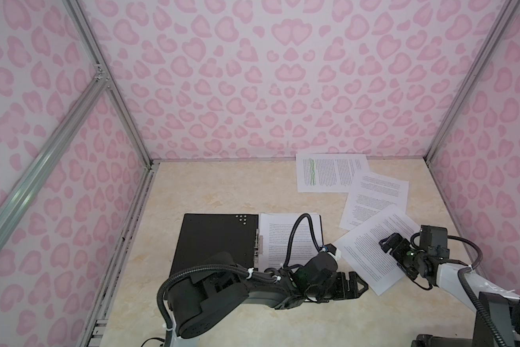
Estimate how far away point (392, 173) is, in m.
1.201
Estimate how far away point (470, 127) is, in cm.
102.6
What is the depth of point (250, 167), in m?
1.213
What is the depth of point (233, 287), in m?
0.485
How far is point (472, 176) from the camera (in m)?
1.028
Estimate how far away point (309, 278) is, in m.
0.683
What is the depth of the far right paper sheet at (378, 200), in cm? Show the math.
Edges: (347, 197), (408, 202)
True size ≈ 22.1 cm
Size in the image = √((408 − 347)² + (202 − 197)²) = 61 px
Focal length ≈ 300 px
Distance = focal length × true size / size in the image = 300 × 22.1 / 61 = 108.7 cm
